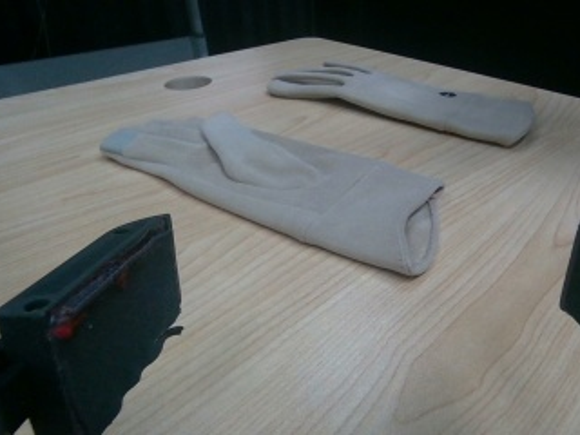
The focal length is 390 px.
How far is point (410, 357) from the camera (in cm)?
14.9
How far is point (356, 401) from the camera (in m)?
0.14
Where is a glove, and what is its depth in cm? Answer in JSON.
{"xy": [479, 116], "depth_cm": 31.9}
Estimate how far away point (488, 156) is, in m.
0.28
